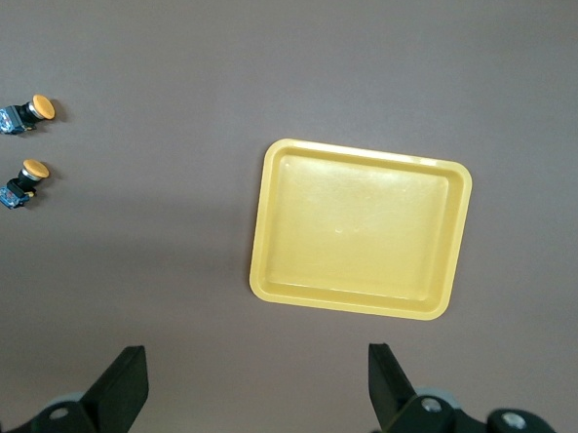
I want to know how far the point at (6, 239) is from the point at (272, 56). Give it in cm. 53.2 centimeters
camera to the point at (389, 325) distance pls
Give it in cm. 65.6 centimeters
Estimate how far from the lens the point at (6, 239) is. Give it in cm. 61.5 centimeters
